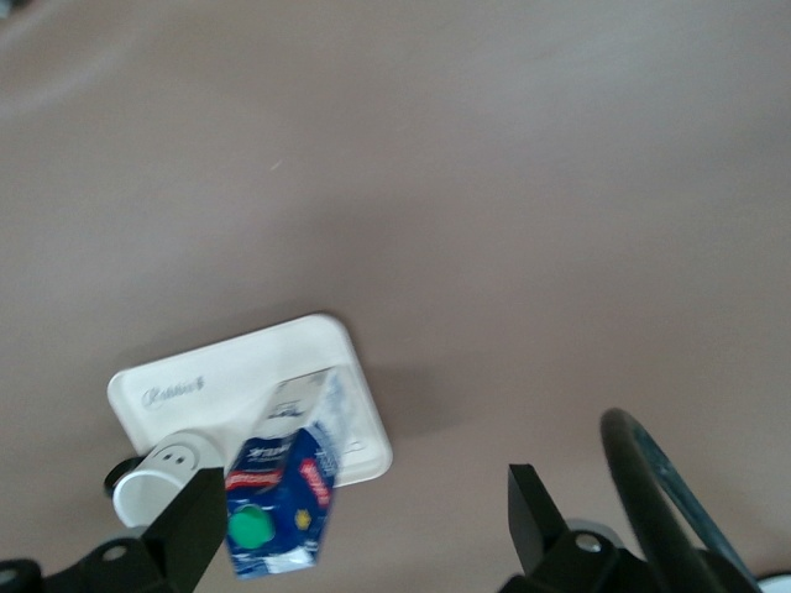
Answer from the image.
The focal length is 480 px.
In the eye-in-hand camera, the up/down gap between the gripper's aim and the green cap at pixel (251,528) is 14 centimetres down.
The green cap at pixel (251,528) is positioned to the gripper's left.
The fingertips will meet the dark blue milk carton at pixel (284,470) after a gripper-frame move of 8 centimetres to the left, 11 centimetres down and 23 centimetres forward.
